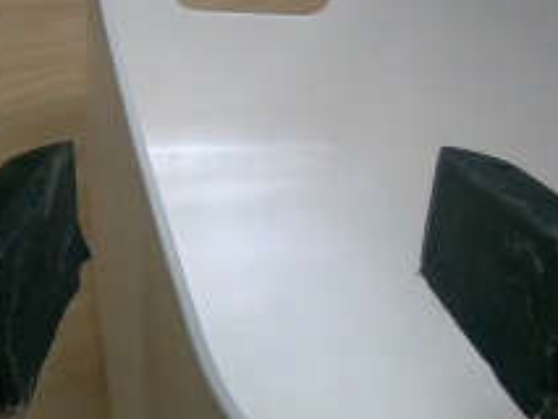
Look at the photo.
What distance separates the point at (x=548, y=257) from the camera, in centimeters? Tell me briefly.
In camera coordinates, the point at (x=548, y=257) has a depth of 8.0 cm.

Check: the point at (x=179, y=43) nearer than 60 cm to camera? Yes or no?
yes

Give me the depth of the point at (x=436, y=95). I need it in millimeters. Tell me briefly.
The point at (x=436, y=95) has a depth from the camera of 312 mm.

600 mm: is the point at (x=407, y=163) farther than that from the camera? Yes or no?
no

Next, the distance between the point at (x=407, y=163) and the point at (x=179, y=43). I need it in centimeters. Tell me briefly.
The distance separating the point at (x=407, y=163) and the point at (x=179, y=43) is roughly 14.1 cm.

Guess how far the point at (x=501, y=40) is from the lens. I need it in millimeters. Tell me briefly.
The camera sees the point at (x=501, y=40) at a depth of 283 mm.

